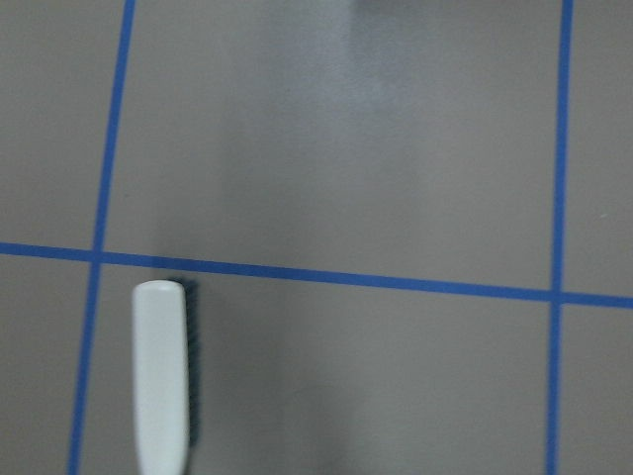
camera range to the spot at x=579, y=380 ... 37.9 cm
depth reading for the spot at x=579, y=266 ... 38.5 cm
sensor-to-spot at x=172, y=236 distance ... 39.5 cm
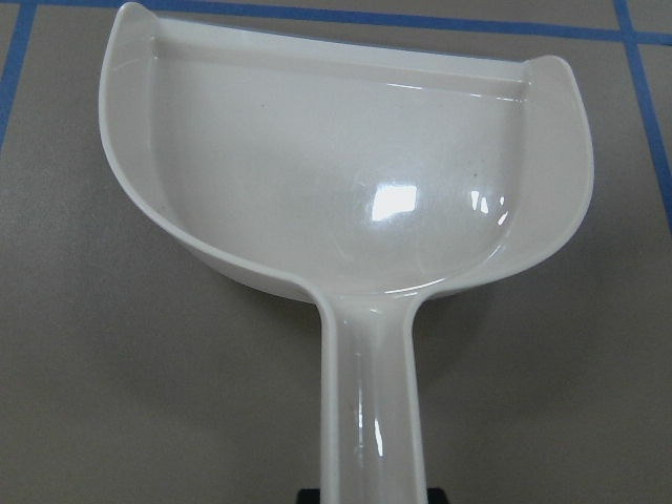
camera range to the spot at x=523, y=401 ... 24.6 cm
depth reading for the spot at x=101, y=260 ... 25.2 cm
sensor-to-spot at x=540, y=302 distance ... 26.4 cm
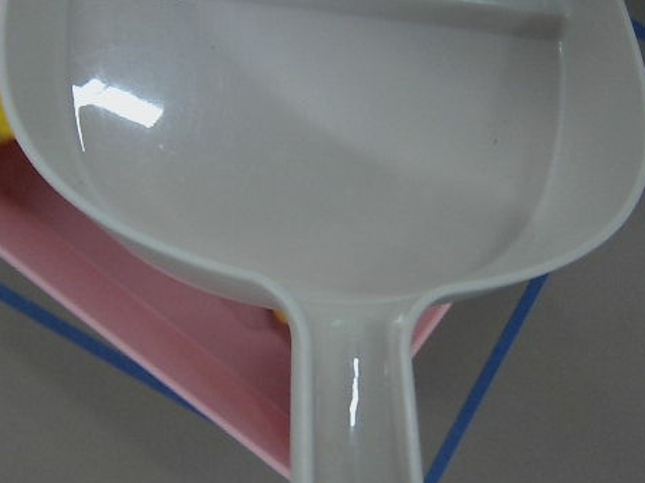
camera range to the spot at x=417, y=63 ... 26.6 cm
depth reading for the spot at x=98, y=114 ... 23.7 cm
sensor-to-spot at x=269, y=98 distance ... 25.4 cm
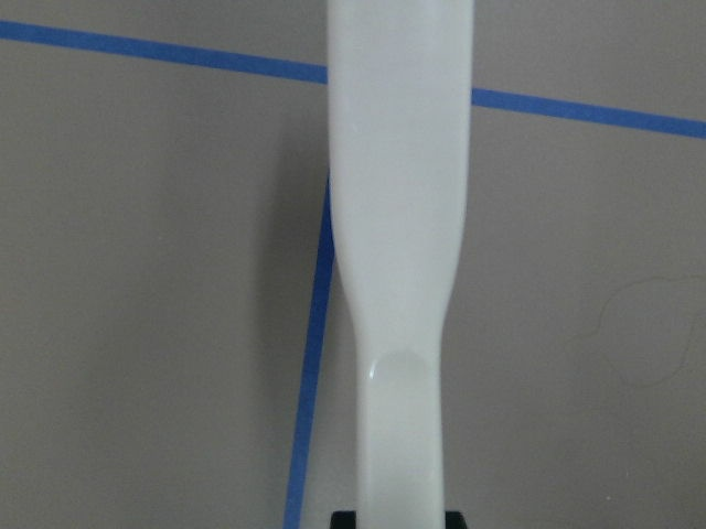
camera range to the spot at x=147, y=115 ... 28.9 cm
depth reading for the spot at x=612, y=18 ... 29.9 cm
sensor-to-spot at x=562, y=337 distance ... 31.4 cm
